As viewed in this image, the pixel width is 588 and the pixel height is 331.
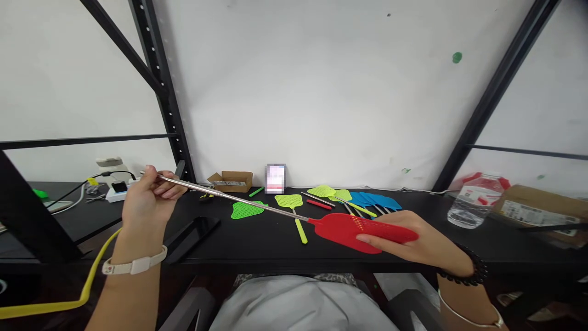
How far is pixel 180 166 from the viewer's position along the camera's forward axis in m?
0.596

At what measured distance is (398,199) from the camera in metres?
0.787

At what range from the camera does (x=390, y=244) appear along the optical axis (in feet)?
0.554

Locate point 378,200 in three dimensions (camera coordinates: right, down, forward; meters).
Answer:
(0.315, 0.179, 0.568)

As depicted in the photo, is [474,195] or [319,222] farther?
[474,195]

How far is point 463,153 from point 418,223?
30.03 inches

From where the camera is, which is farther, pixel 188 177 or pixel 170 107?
pixel 188 177

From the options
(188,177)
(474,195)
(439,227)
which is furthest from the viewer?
(439,227)

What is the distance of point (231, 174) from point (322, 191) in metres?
0.417

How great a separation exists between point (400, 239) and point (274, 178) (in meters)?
0.503

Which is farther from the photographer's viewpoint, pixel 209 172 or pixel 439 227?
pixel 439 227

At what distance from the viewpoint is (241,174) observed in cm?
66.3

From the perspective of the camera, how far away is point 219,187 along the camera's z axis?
0.592 m

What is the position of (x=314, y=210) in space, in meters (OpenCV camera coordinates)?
(0.058, 0.198, 0.490)

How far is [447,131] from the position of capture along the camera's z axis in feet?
1.989

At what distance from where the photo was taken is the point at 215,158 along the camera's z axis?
625 millimetres

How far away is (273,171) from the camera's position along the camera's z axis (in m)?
0.617

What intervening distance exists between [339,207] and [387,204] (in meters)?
0.188

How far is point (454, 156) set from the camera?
641 millimetres

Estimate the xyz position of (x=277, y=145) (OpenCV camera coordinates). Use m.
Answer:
(-0.084, -0.113, 0.611)

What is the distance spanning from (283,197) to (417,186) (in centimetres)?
65.7

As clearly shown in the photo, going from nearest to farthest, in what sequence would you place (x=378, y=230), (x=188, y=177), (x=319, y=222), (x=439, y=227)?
(x=378, y=230), (x=319, y=222), (x=188, y=177), (x=439, y=227)

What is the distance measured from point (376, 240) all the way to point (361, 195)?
0.470 metres
